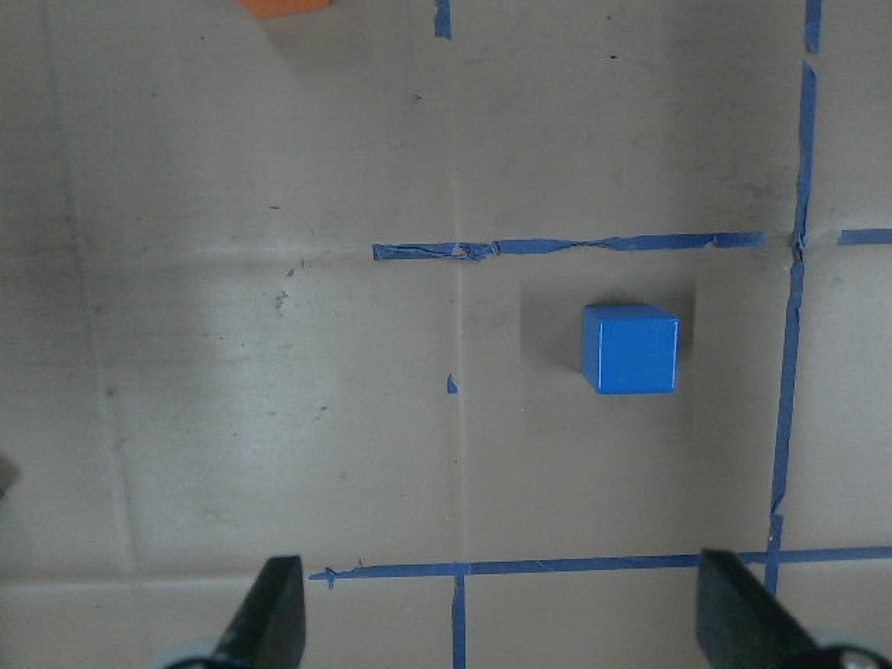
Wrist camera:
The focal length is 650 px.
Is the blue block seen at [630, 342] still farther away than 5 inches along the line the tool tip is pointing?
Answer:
yes
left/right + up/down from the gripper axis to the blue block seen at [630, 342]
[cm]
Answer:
right: 10.0, then up: 2.6
